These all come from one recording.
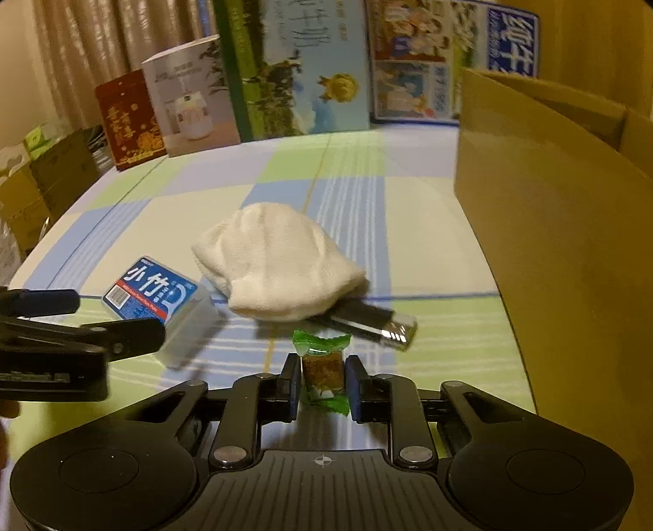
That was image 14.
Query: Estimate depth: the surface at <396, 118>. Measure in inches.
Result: 18.4 inches
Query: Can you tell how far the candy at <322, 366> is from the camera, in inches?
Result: 5.4 inches
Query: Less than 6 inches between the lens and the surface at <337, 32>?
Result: no
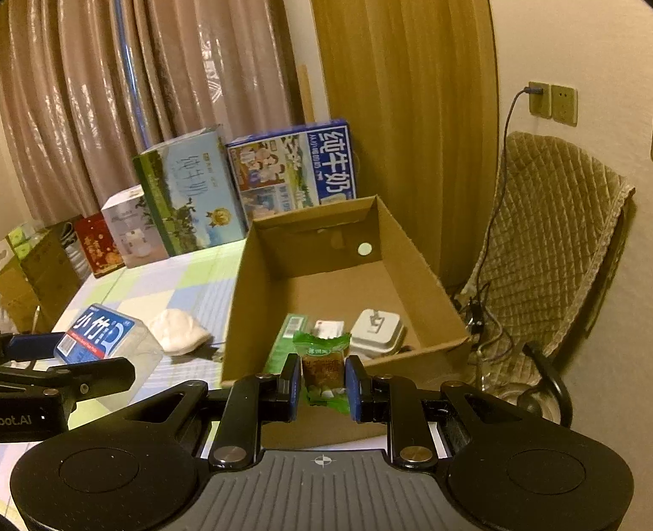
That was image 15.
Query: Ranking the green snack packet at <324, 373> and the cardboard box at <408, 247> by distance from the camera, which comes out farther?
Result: the cardboard box
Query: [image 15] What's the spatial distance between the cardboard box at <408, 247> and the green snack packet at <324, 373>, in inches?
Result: 11.2 inches
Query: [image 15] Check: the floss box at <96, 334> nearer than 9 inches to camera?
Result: yes
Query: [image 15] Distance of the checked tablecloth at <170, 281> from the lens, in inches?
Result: 25.4 inches
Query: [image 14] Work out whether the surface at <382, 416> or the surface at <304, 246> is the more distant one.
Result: the surface at <304, 246>
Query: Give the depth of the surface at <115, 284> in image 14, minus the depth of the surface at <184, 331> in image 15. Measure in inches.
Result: -9.9 inches
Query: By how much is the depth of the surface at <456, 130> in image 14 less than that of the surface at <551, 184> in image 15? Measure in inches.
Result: 5.4 inches
